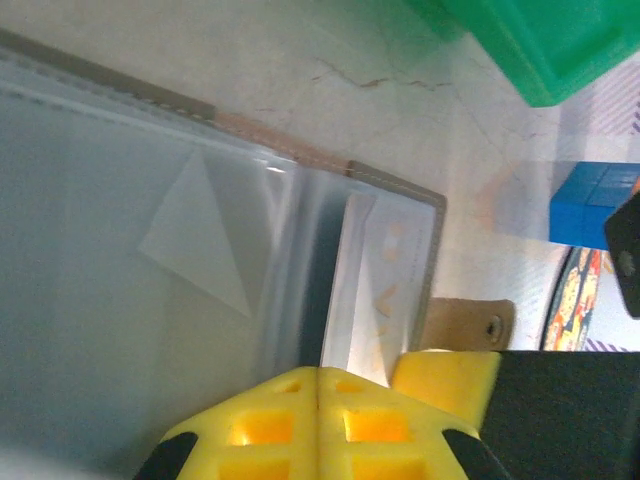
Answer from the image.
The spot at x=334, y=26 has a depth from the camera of 9.8 cm.
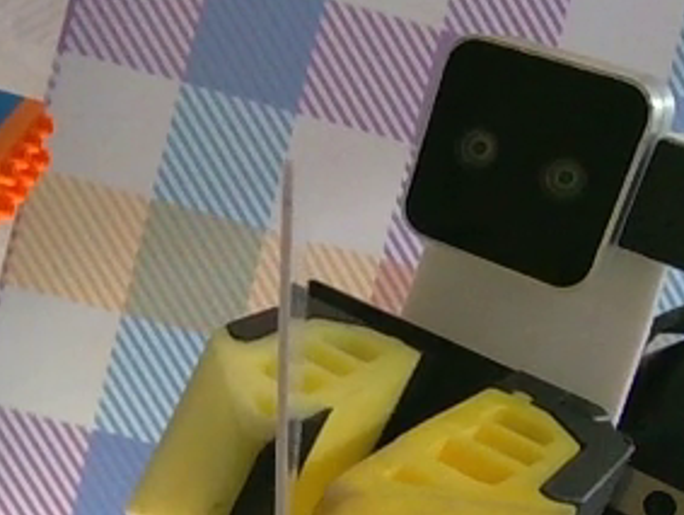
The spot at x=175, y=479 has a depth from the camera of 13.4 cm.
